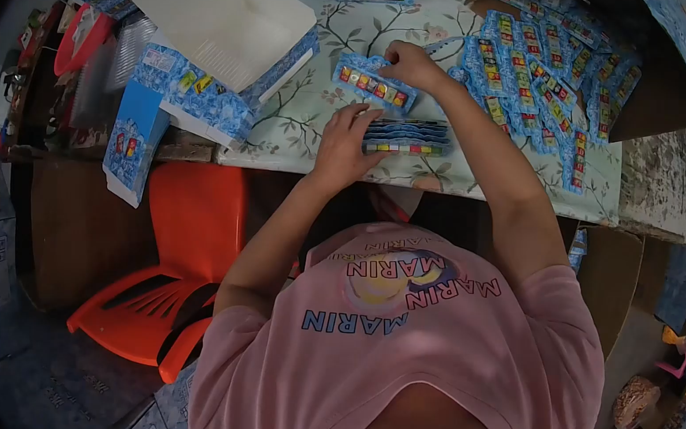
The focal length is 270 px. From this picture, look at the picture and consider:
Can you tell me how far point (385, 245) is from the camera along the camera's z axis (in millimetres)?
355

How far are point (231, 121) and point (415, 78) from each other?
0.966ft

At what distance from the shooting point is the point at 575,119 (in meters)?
0.386

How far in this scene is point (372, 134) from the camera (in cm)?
38.1

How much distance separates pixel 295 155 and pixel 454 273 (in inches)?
12.89

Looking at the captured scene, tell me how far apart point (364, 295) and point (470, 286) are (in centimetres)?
10.0

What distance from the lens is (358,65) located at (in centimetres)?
40.7

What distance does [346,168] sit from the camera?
0.369 meters

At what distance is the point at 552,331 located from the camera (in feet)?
0.501

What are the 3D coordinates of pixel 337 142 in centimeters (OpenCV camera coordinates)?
(-0.8, -9.9, 36.5)

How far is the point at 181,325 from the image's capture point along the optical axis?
0.435 m

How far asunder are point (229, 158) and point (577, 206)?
0.689m

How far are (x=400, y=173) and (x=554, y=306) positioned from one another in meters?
0.316

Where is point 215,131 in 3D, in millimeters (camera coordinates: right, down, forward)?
(-217, -139, 410)

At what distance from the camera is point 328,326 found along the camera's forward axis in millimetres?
218

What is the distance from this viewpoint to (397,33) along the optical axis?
0.421 m

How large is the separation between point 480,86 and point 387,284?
0.375 m

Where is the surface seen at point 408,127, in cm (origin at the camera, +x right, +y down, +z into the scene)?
(9.4, -12.6, 37.3)
